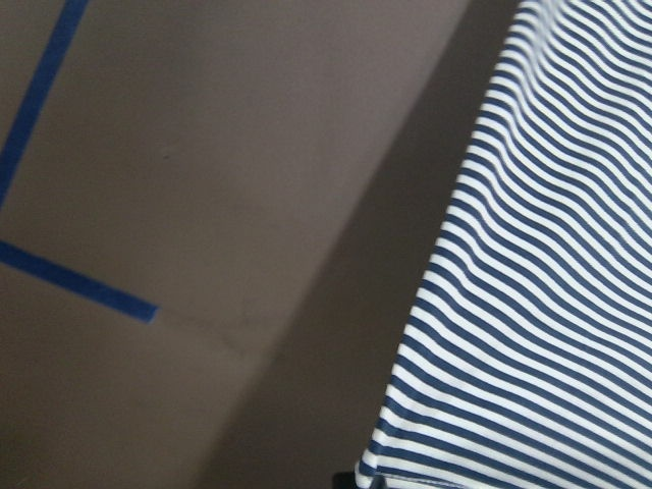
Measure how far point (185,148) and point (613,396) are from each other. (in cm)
24.3 cm.
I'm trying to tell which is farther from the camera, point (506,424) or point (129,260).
Point (129,260).
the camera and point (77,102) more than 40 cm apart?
No.
